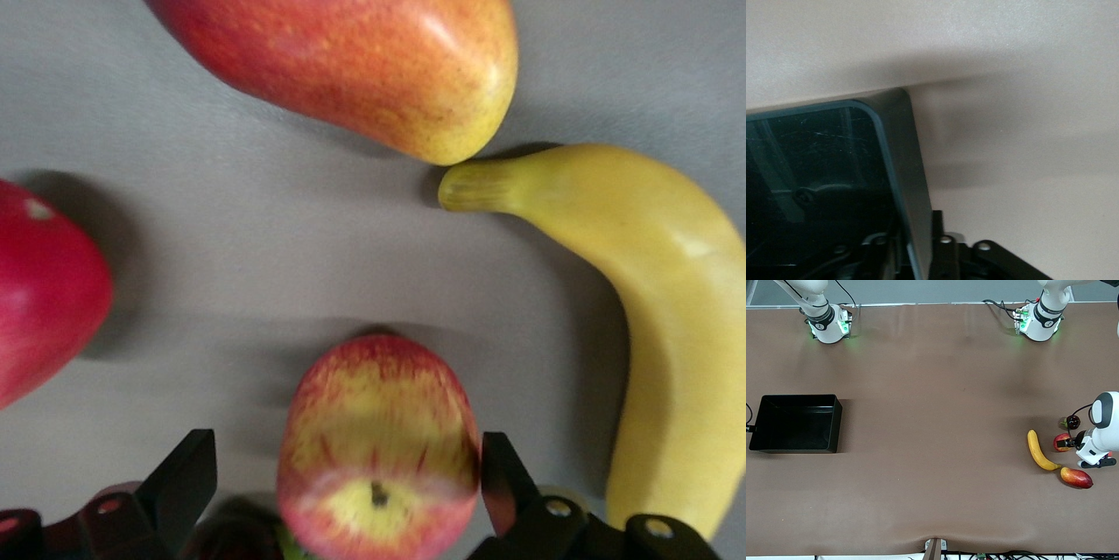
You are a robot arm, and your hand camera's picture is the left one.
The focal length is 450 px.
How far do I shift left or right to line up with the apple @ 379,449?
About 1.1 cm to the right.
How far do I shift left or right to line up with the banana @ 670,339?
About 10.8 cm to the right.
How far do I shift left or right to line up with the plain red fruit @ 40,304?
About 8.8 cm to the left.
